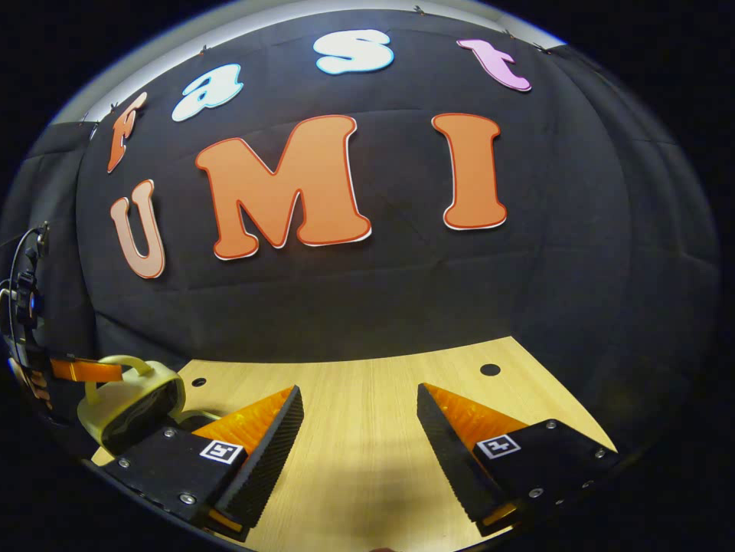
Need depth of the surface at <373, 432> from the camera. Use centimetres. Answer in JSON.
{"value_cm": 39.3}

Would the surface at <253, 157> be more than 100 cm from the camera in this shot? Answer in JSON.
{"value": false}

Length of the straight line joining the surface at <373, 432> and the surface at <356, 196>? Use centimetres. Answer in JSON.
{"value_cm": 53.1}

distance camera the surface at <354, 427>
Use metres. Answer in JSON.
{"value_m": 0.411}

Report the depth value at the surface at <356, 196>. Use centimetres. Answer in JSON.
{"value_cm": 46.2}

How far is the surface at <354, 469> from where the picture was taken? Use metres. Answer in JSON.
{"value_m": 0.300}

